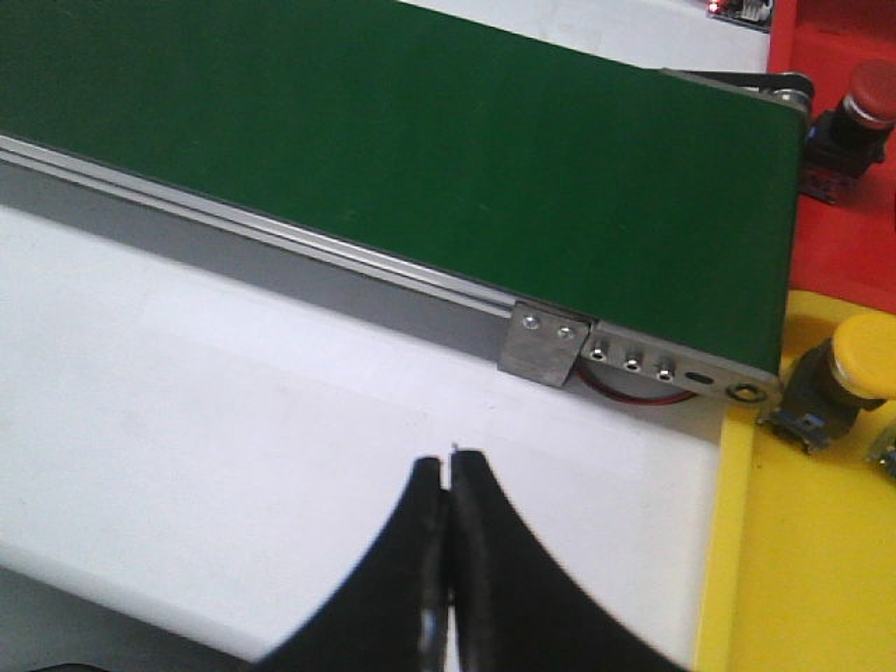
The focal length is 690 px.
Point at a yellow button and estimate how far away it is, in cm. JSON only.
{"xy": [865, 336], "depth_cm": 27.9}
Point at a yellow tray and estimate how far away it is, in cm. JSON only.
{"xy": [801, 560], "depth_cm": 31.2}
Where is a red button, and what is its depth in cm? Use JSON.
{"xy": [872, 83], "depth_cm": 34.7}
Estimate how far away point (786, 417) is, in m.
0.320
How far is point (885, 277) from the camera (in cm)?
38.4
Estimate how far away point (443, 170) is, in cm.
31.7
